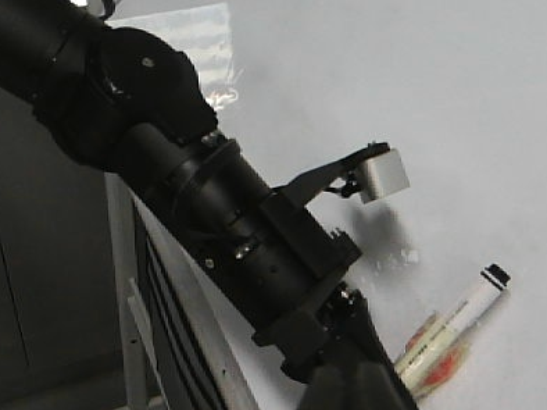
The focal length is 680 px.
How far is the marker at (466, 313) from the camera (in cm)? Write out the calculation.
Real size ≈ 8.3 cm
Opposite edges: (406, 387), (502, 270)
Size in the image = √((502 - 406)² + (387 - 270)²) = 151 px
Distance from the camera = focal length × real size / size in the image = 680 × 8.3 / 151 = 37.4 cm
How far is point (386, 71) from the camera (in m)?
0.483
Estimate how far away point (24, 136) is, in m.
1.028
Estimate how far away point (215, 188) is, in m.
0.340
